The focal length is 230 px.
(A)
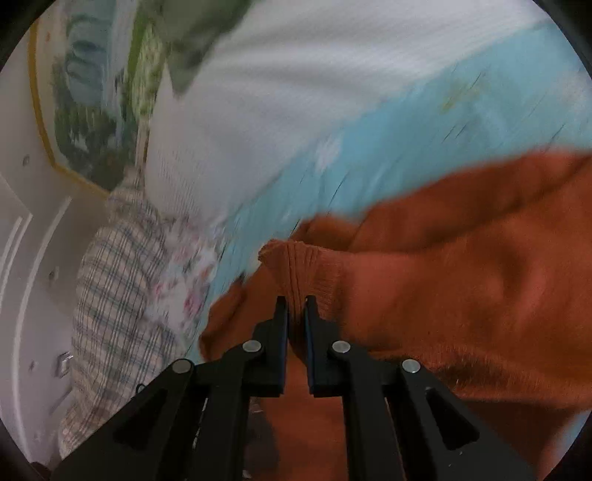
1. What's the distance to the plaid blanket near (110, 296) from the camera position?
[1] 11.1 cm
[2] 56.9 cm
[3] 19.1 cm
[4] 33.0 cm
2
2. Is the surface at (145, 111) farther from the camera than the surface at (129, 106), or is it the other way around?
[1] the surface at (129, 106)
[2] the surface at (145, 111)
1
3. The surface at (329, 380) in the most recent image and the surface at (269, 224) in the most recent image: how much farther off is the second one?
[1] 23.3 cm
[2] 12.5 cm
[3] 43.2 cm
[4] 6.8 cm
3
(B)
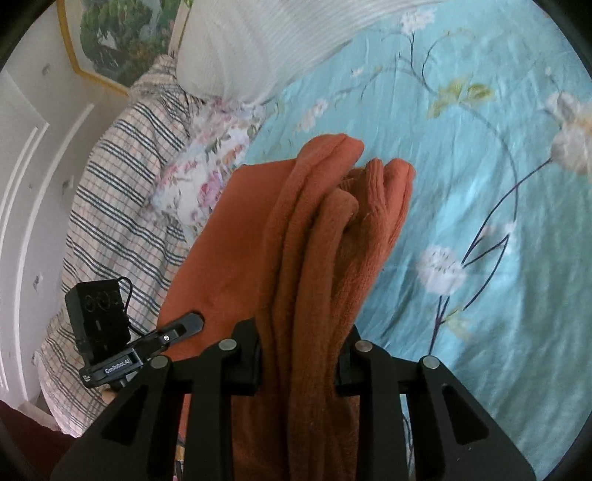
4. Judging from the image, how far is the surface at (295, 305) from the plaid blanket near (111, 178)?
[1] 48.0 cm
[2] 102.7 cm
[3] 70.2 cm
3
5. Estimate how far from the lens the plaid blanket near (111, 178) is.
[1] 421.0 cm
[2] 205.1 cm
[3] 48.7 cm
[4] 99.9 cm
3
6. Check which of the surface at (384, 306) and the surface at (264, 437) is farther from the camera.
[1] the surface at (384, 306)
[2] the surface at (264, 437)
1
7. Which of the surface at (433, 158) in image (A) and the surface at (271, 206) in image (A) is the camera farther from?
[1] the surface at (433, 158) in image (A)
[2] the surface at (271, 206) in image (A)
2
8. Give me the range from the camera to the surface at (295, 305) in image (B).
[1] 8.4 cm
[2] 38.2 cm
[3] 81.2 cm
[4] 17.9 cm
1
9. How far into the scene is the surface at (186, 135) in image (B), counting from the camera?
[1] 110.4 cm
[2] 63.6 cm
2
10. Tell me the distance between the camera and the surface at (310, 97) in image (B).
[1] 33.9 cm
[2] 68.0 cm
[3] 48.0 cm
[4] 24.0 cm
1
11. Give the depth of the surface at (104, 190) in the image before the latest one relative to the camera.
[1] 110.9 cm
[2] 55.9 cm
1
